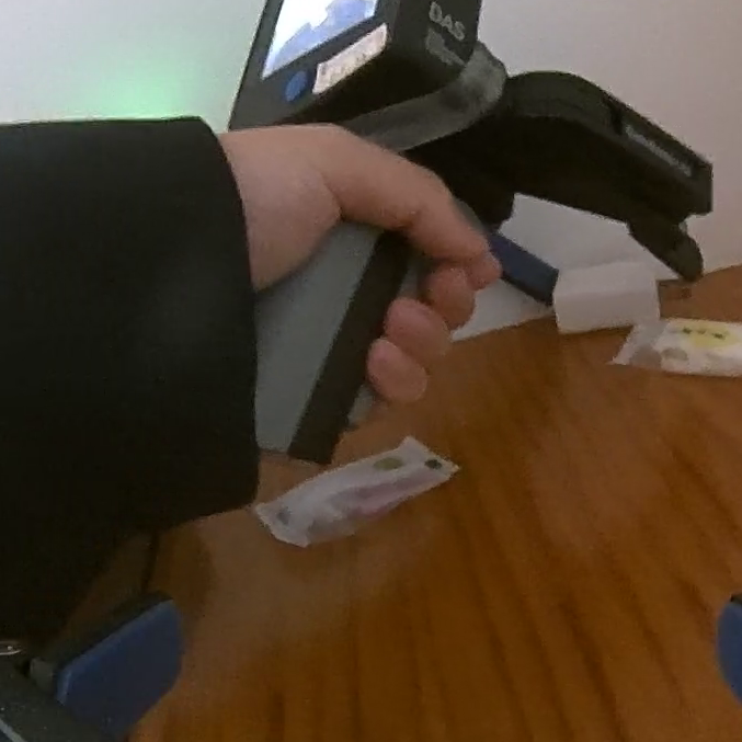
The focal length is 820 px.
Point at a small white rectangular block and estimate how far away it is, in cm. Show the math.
Location: (594, 298)
Opposite edges: (554, 303), (655, 289)
Size in the image = √((655 − 554)² + (303 − 289)²) = 102 px
Physical size ≈ 4.6 cm
Distance = focal length × physical size ÷ size in the image = 820 × 4.6 ÷ 102 = 37.0 cm
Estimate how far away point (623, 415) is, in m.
0.29
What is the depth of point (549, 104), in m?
0.26
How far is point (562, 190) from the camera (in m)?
0.30
